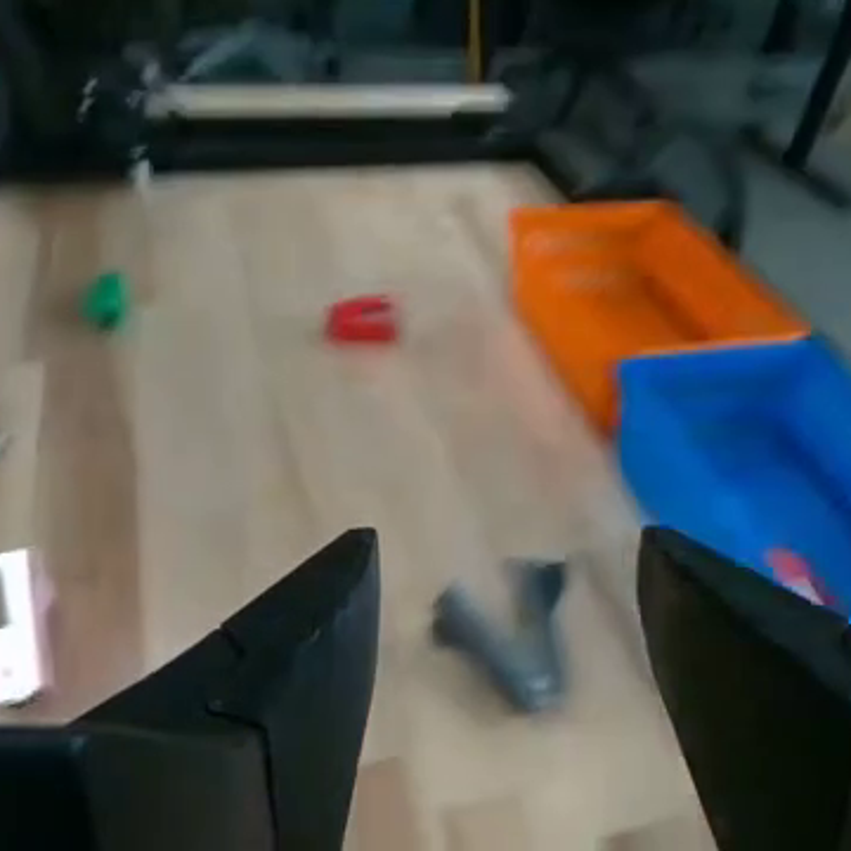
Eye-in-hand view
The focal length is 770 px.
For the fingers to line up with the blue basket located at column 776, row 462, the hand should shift 15.6 centimeters right.
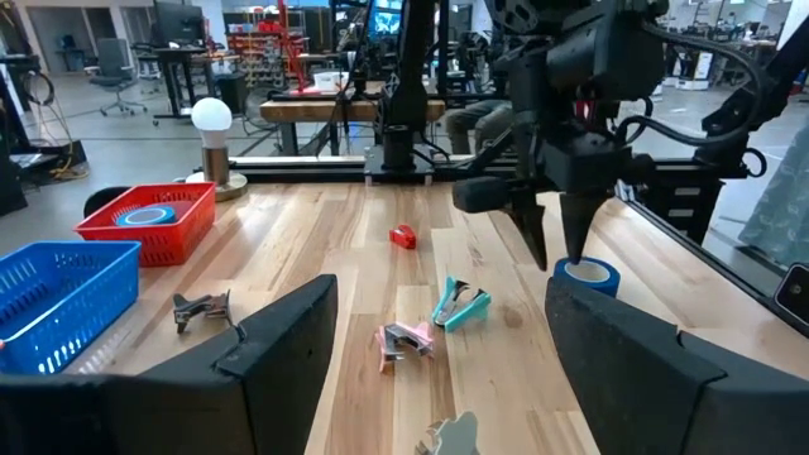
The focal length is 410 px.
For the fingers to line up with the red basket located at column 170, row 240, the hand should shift 28.1 centimeters left.
